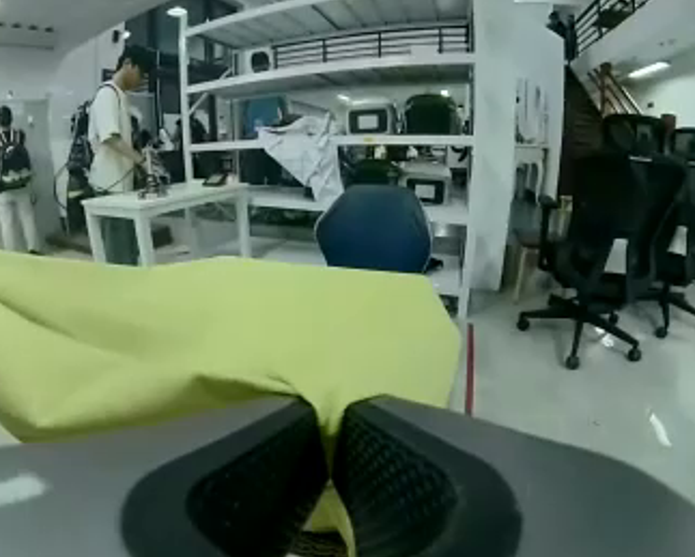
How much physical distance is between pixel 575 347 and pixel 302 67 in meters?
2.09

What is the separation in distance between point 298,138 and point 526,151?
129.01 inches

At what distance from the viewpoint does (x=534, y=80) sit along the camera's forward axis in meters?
3.07

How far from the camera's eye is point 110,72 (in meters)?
3.73

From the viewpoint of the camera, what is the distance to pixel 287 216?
2850 millimetres

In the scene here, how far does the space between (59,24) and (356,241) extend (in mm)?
4936

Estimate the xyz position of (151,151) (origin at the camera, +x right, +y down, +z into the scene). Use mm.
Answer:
(-949, -593, 1336)

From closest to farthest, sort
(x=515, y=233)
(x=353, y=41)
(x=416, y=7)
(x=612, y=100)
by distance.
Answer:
1. (x=416, y=7)
2. (x=515, y=233)
3. (x=612, y=100)
4. (x=353, y=41)

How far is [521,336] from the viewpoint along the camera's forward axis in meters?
1.66

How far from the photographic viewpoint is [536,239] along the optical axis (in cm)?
184.1

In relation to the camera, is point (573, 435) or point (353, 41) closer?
point (573, 435)

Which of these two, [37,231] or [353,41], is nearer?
[37,231]

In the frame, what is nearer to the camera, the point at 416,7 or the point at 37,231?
the point at 416,7

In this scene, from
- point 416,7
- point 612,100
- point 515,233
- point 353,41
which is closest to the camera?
point 416,7

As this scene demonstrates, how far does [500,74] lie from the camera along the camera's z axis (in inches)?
63.90

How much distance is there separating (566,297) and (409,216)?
4.619 feet

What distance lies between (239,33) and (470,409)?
2664 millimetres

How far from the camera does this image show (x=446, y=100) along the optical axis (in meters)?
1.56

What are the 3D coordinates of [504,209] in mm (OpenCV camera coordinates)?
(1005, -418, 1931)

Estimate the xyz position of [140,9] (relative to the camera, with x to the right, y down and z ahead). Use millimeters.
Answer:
(-2213, -2805, 2367)

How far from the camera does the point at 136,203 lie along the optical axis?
1294mm

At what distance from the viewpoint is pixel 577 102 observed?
4.62 meters

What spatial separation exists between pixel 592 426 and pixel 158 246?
3.71 m
